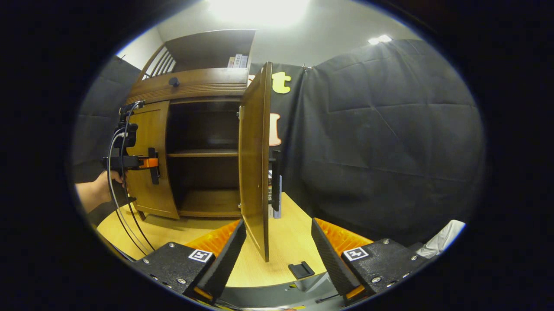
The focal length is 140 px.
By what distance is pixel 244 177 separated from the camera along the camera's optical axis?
0.394m

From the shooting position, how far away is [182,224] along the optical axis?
1.537 ft

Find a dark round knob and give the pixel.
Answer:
(174,81)

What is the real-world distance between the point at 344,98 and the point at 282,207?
0.896 m

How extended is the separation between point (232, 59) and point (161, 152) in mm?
732

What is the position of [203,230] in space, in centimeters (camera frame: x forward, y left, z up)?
(46.8, 32.5, -35.9)

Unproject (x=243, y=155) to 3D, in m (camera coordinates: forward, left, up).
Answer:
(0.397, 0.100, 0.010)

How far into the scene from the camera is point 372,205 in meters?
0.588

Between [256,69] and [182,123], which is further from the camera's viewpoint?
[256,69]

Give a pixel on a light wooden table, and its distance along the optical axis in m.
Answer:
[290,233], 0.535 m

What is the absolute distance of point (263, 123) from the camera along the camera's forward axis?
206 mm

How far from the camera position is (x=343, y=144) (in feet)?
2.587

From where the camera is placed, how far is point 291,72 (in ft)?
3.995

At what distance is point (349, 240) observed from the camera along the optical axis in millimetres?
88

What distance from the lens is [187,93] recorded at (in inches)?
14.58

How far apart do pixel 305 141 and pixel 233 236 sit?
1057 millimetres

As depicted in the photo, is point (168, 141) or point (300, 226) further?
point (300, 226)

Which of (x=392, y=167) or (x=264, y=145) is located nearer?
(x=264, y=145)

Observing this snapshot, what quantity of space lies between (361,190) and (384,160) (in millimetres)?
234
